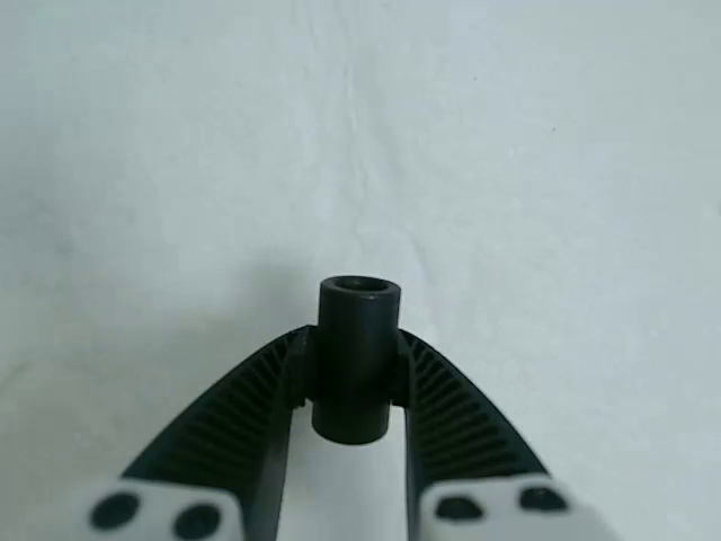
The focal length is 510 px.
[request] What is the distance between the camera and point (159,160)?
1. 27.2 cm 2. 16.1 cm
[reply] 2
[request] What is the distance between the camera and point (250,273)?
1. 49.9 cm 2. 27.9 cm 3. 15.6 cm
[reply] 3
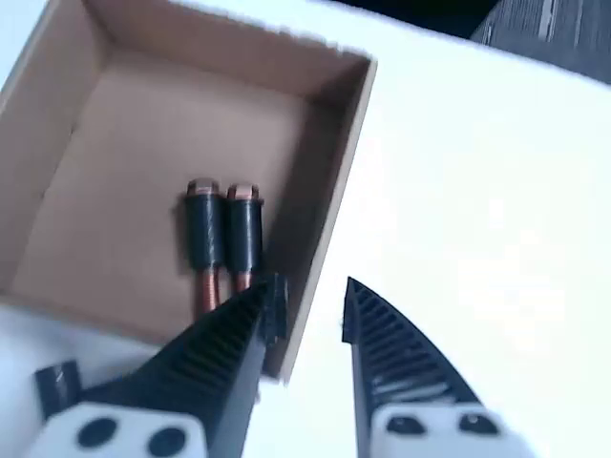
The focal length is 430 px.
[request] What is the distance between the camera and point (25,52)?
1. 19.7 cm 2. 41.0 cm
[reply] 1
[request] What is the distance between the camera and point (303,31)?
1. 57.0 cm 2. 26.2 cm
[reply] 2
